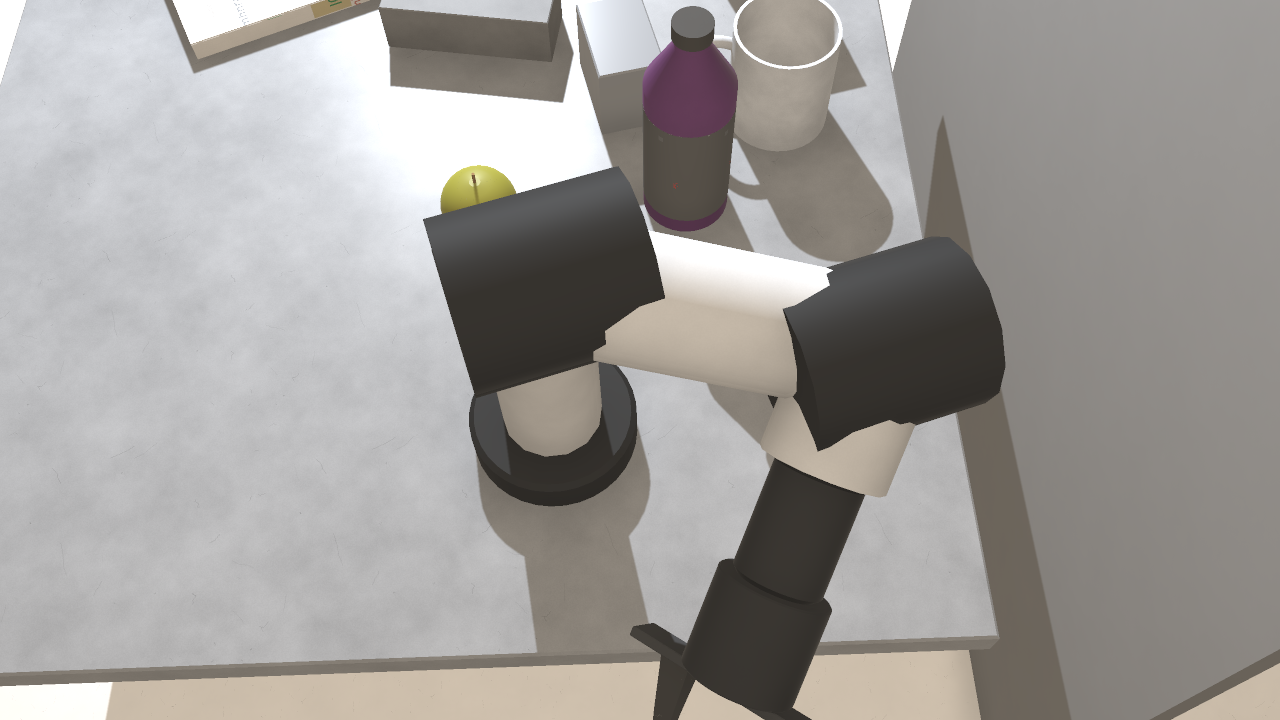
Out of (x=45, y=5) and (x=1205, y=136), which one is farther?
(x=45, y=5)

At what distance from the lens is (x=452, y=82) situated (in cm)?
101.5

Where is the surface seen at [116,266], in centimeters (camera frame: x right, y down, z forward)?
(-42.3, -7.5, 92.3)

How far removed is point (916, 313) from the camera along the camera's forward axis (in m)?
0.553

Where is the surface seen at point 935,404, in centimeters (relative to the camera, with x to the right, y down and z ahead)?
(14.7, 2.2, 57.1)

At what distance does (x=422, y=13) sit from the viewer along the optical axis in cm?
99.3

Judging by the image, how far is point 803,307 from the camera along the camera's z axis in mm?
555

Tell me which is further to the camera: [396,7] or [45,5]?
[45,5]

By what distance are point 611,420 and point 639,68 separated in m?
0.302

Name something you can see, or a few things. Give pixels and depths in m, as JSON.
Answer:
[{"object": "block", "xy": [475, 26], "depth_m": 0.999}, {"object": "mug", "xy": [777, 91], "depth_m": 0.911}]

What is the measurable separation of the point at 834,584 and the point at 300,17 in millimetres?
694

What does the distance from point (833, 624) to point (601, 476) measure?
188mm

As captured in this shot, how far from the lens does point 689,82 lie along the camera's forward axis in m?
0.801

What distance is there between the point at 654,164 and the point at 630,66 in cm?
10.3

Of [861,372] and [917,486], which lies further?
[917,486]

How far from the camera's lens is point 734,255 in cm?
57.0

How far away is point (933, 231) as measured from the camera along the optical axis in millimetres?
1626

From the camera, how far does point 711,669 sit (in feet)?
1.934
